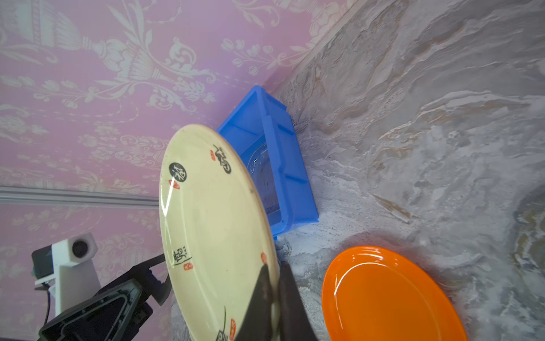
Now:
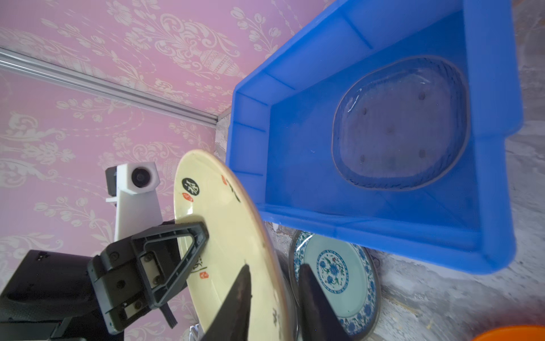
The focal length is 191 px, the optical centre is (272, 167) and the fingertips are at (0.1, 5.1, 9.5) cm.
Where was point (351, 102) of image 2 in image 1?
[253, 165]
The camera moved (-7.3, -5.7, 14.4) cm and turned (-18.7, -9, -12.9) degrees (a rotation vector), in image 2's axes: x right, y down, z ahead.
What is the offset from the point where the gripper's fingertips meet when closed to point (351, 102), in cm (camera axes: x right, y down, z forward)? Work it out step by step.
Same point in image 1: (253, 165)
Lens distortion: small
Without the rotation = (253, 165) rotated by (18.7, 9, 12.9) degrees = (291, 100)
Parallax in x = 291 − 351 = -60 px
Pixels from centre = 291 − 272 = 19 px
Depth = (focal length × move right − pixels from centre × move ahead) / parallax = (191 × (-7.3) − 19 × 14.4) / (-60) = (-1394.3 − 273.6) / (-60) = -1667.9 / (-60) = 27.8 cm
Right of the camera ≈ 11.5 cm
Down from the camera ≈ -8.7 cm
Offset = (right, down, depth) − fingertips = (11.5, -8.7, 27.8) − (0.1, 5.1, 9.5) = (11.4, -13.8, 18.3) cm
Would closing now pinch that exact spot? no
